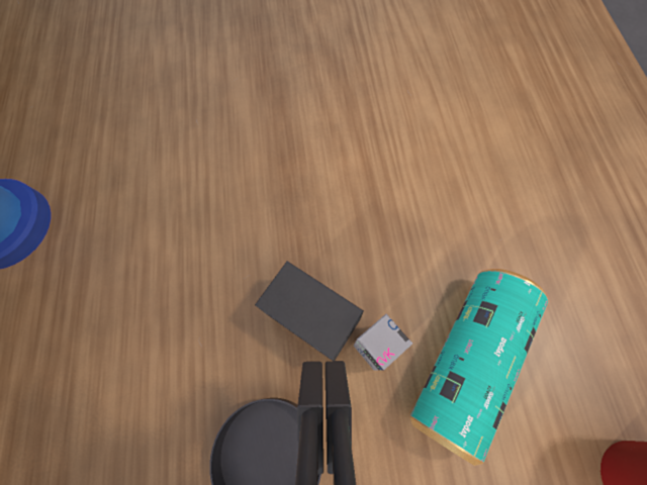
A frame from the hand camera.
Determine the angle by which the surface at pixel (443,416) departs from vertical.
60 deg
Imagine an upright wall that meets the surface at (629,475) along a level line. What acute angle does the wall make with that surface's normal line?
83 deg
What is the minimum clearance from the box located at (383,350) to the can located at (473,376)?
3 centimetres
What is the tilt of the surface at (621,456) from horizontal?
83 deg
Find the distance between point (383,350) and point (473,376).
7 centimetres
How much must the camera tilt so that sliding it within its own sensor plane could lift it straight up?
70 deg
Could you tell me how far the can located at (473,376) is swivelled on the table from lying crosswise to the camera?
59 deg
